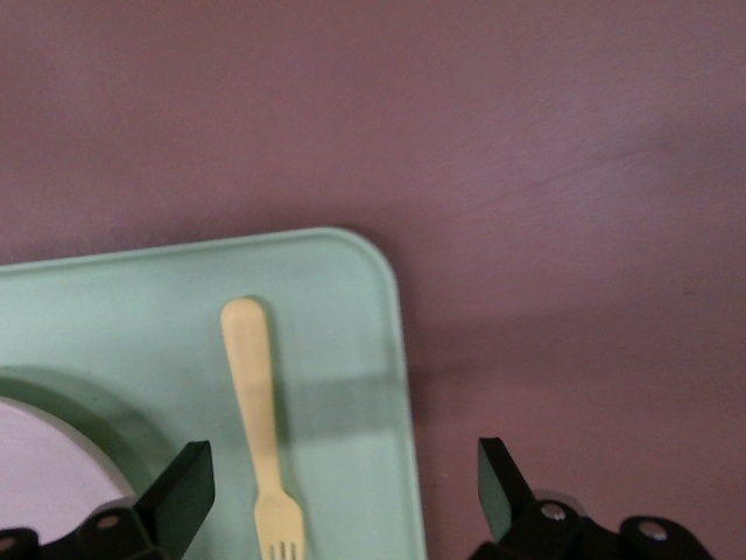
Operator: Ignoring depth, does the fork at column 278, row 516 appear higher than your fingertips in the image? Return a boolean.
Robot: False.
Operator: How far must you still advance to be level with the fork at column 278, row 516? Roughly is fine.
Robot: 3 inches or so.
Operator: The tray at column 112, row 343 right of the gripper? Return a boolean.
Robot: false
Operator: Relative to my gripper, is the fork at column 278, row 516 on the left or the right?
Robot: Should be left.
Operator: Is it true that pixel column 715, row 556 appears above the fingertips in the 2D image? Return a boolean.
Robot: False.
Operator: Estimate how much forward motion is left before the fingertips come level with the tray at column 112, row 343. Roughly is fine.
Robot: Approx. 3 inches.
